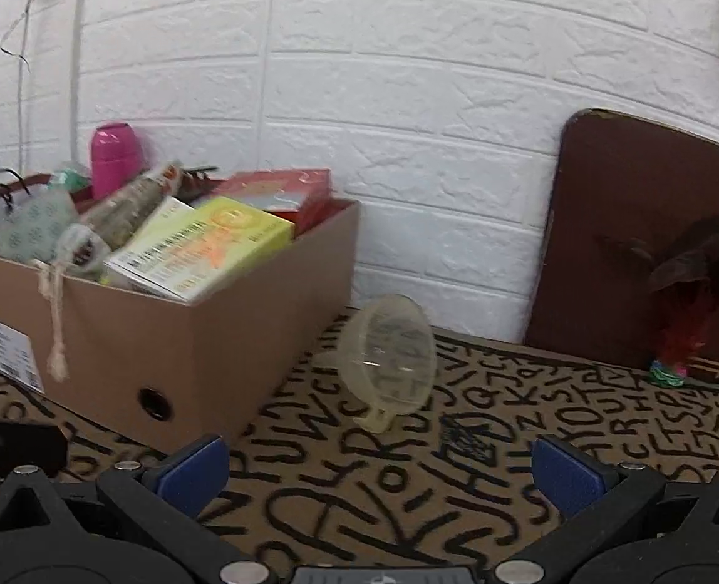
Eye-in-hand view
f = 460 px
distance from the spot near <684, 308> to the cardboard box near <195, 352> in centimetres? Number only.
42.2
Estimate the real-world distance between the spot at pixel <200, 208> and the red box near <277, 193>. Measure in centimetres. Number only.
9.1
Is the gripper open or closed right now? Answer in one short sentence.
The gripper is open.
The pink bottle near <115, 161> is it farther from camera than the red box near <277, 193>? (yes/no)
yes
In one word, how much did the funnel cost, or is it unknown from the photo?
Unknown
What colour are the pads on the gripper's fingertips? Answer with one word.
Blue
